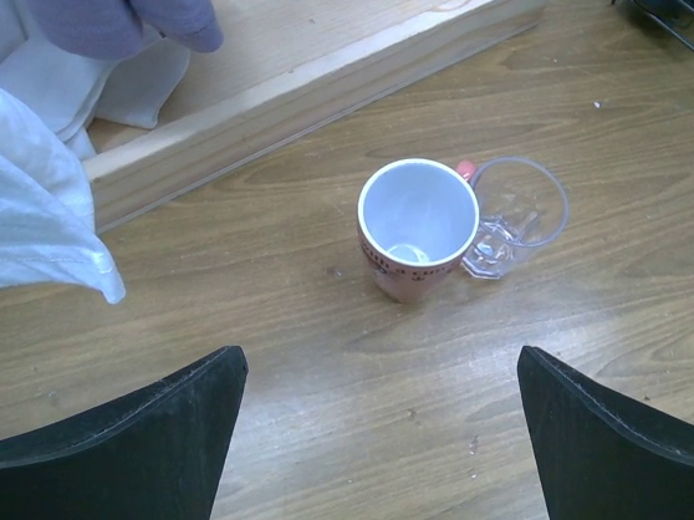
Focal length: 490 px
Would the gripper still be short of the pink mug after advancing 9.3 centimeters in the direction it points? Yes or no?

yes

Looking at the gripper, is the pink mug off to its left or its right?

right

